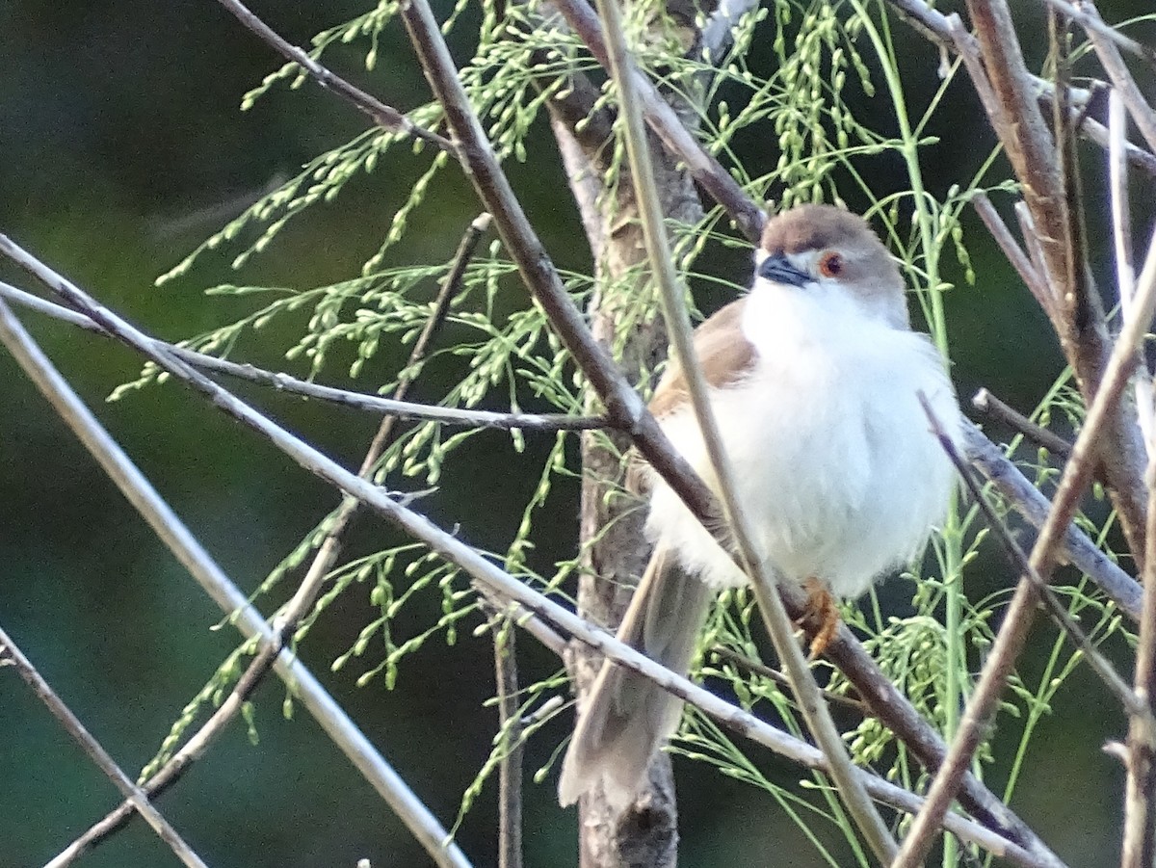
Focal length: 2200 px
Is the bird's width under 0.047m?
No
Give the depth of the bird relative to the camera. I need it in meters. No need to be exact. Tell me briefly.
Its depth is about 0.52m.
